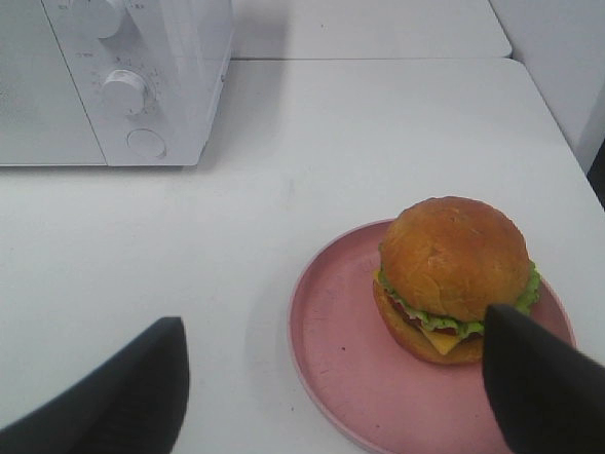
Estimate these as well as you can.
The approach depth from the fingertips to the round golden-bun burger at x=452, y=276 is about 7.9 inches.
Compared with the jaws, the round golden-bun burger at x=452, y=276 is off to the right.
